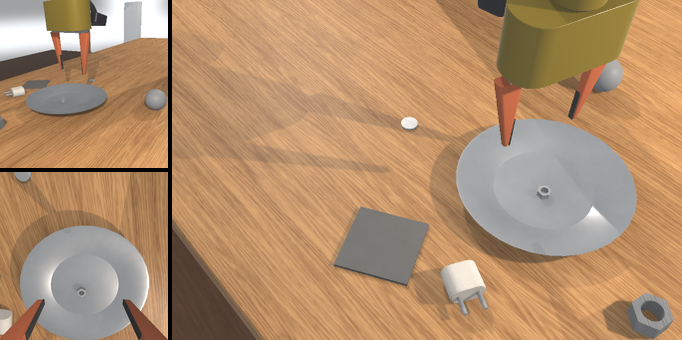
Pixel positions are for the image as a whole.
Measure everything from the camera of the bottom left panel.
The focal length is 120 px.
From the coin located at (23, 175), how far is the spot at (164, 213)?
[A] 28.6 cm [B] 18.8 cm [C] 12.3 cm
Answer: B
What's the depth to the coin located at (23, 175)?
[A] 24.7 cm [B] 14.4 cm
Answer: B
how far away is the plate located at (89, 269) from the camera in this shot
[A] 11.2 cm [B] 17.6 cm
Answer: B
